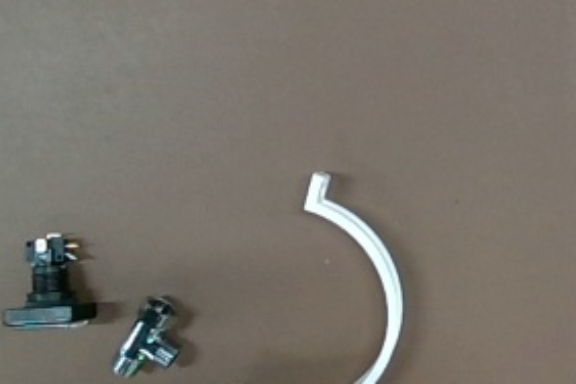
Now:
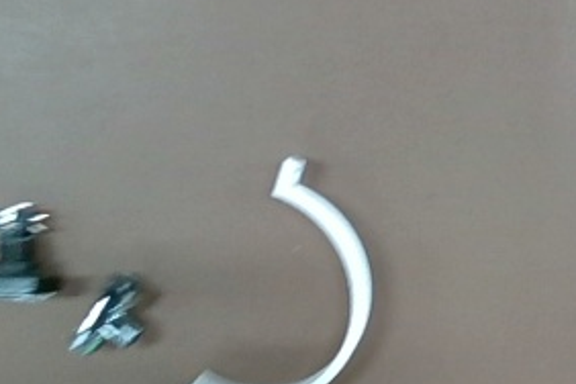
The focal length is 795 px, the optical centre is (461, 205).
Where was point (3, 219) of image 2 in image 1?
[37, 249]
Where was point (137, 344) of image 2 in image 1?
[177, 364]
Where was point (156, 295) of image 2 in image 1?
[192, 315]
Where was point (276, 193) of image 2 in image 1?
[305, 208]
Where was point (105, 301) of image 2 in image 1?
[141, 324]
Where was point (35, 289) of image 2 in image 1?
[72, 316]
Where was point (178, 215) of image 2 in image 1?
[209, 235]
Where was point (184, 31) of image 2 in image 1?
[205, 54]
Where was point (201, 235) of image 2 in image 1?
[233, 254]
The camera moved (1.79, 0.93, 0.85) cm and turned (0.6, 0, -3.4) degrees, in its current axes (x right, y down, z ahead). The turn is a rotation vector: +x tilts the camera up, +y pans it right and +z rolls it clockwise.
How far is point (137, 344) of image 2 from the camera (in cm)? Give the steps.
Same point in image 1: (177, 364)
Lens distortion: small
Without the rotation = (177, 364) rotated by (-0.6, 0, 3.4) degrees = (167, 355)
Parallax in x = 167 - 137 = 30 px
Pixels from centre = 167 - 461 = -294 px
Depth = (focal length * move right - pixels from centre * move ahead) / parallax = (795 * 1.79 - (-294) * 0.85) / 30 = (1423.05 - (-249.9)) / 30 = 1672.95 / 30 = 55.8 cm
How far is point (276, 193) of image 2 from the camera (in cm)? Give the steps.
Same point in image 1: (305, 208)
Lens distortion: small
Without the rotation = (305, 208) rotated by (-0.6, 0, 3.4) degrees = (305, 207)
Parallax in x = 305 - 276 = 29 px
Pixels from centre = 305 - 461 = -156 px
Depth = (focal length * move right - pixels from centre * move ahead) / parallax = (795 * 1.79 - (-156) * 0.85) / 29 = (1423.05 - (-132.6)) / 29 = 1555.65 / 29 = 53.6 cm
